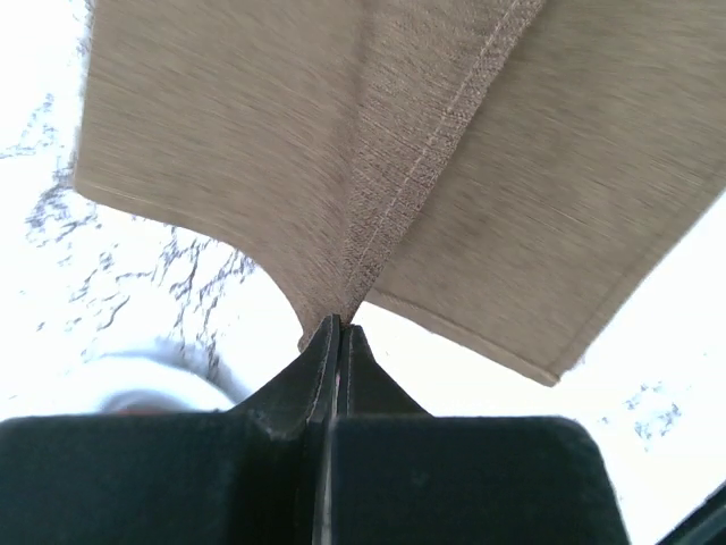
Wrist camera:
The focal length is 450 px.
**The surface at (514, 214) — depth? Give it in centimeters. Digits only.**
17.7

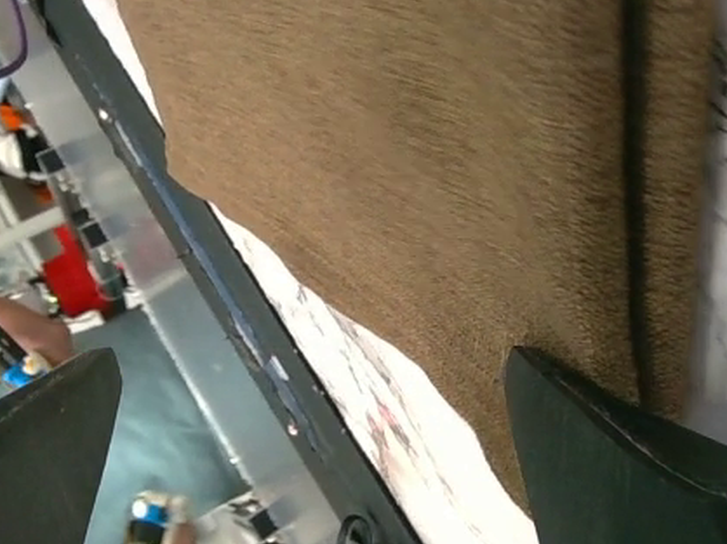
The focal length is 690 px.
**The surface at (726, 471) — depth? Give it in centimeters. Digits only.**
8.1

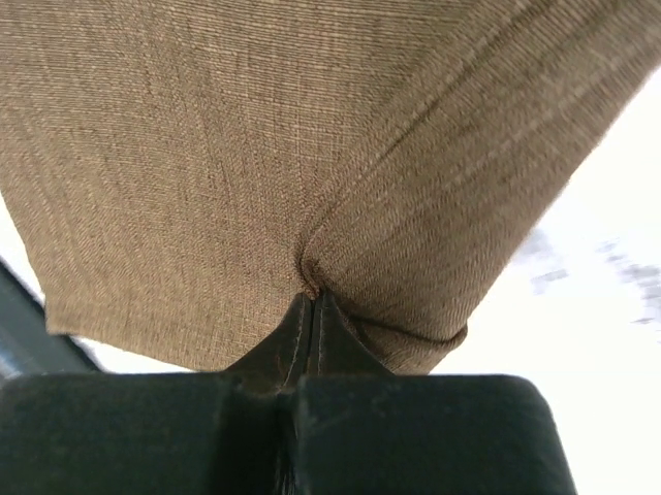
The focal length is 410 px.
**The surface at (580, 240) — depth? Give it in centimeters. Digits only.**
11.8

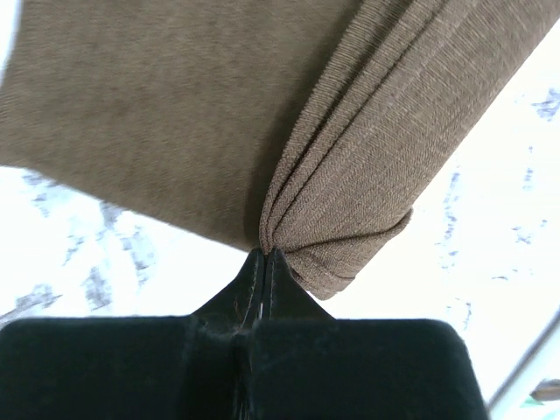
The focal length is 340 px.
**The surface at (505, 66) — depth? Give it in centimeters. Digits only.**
12.1

